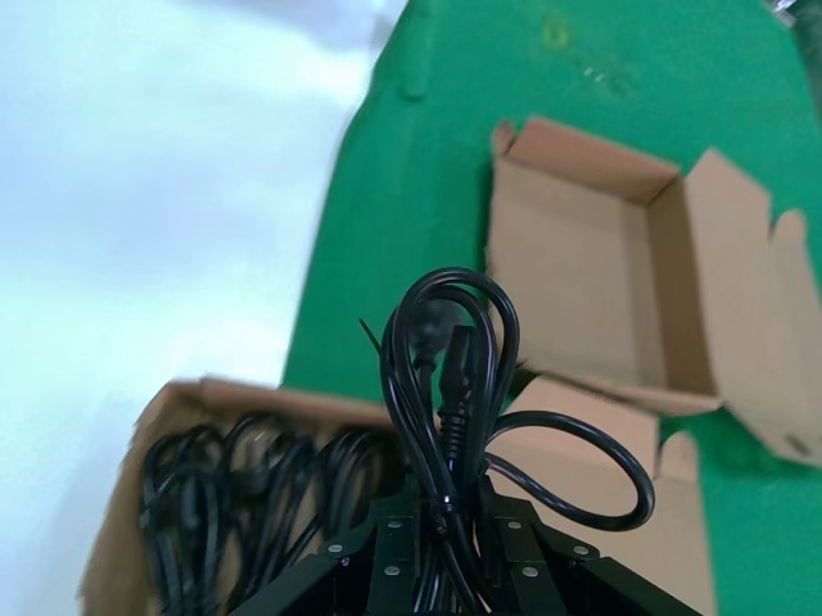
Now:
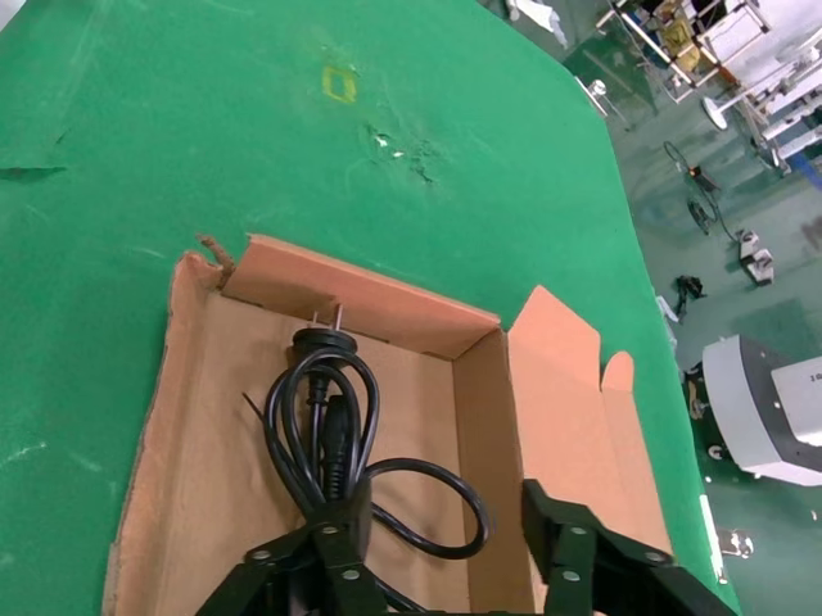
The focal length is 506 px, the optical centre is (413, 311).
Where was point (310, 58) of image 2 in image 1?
[535, 20]
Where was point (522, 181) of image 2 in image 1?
[701, 90]
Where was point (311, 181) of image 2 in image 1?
[544, 99]
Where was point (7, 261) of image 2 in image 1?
[411, 141]
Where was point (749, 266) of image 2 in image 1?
out of view
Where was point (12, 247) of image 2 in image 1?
[412, 135]
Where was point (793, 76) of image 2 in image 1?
out of view
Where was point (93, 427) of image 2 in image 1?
[455, 218]
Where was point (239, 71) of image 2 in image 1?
[495, 35]
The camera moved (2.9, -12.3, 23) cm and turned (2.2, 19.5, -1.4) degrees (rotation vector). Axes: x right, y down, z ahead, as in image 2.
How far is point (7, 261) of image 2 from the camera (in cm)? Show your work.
Match in image 1: (411, 141)
Lens distortion: small
With the camera's turn undone = (411, 141) rotated by (-2.2, -19.5, 1.4) degrees = (237, 151)
Parallax in x = 237 - 7 = 230 px
Pixels from centre = 237 - 413 = -176 px
Depth = (focal length * move right - pixels from centre * move ahead) / parallax = (506 * 2.9 - (-176) * 23) / 230 = (1467.4 - (-4048)) / 230 = 5515.4 / 230 = 24.0 cm
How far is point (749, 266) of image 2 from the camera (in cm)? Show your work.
Match in image 1: out of view, so can't triangulate
Depth by eye ≈ 334.1 cm
